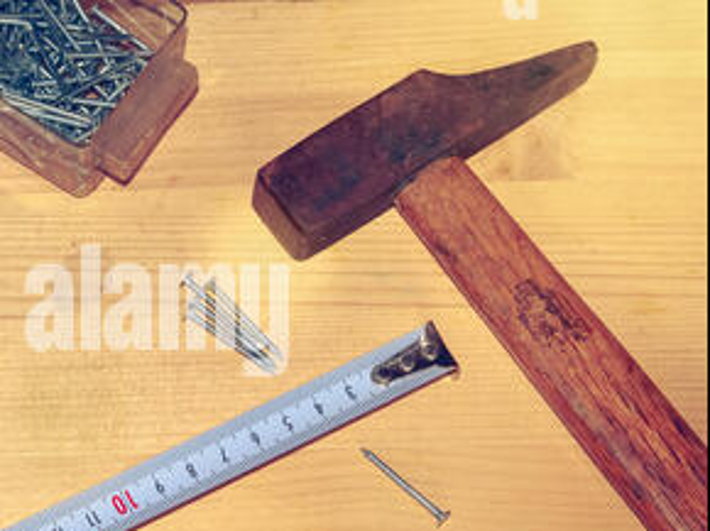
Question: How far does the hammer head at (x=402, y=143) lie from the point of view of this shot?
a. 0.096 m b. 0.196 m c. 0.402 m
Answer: c

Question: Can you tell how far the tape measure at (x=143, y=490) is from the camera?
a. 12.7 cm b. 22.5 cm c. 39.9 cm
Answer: c

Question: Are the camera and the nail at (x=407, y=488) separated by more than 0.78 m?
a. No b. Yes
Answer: a

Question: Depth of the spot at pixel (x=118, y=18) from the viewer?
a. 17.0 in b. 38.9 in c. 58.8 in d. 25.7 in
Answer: a

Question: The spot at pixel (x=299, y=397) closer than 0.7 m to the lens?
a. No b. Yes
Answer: b

